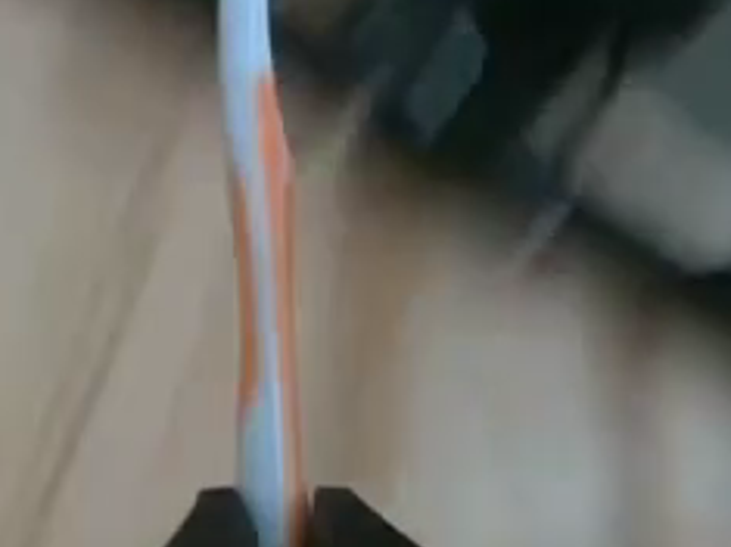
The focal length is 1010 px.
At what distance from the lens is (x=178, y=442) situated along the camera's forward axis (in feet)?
0.93

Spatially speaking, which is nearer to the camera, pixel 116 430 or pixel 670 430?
pixel 116 430

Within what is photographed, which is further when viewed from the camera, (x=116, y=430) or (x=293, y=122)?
(x=293, y=122)

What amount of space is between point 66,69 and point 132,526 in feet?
0.56

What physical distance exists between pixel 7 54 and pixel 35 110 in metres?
0.03

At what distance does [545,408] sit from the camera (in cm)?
39.0

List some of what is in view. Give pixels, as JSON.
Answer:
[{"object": "white-orange toothbrush", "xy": [259, 253]}]

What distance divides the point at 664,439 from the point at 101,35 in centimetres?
27.0

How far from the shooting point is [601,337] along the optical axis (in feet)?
1.44

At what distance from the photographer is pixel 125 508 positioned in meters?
0.26

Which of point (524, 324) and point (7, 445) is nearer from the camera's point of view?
point (7, 445)

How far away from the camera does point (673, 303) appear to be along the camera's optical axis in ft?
1.61

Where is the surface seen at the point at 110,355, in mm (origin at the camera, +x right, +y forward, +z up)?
(-74, 286, -24)

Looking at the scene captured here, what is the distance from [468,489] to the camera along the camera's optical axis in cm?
33.9

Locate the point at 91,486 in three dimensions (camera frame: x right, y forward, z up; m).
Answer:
(-0.072, 0.256, -0.056)

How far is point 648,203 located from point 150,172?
27.4cm

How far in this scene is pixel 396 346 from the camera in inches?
14.25

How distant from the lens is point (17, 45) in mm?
339
